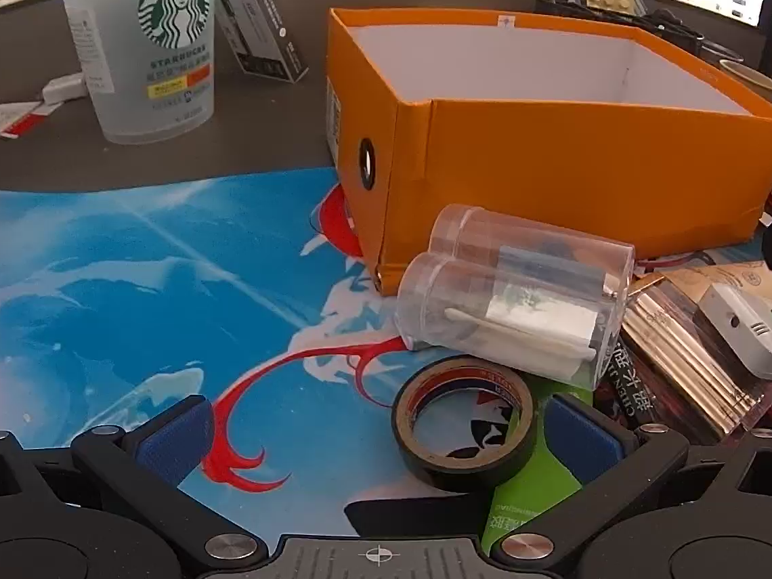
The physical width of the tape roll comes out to 5.3 centimetres.
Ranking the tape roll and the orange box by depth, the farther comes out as the orange box.
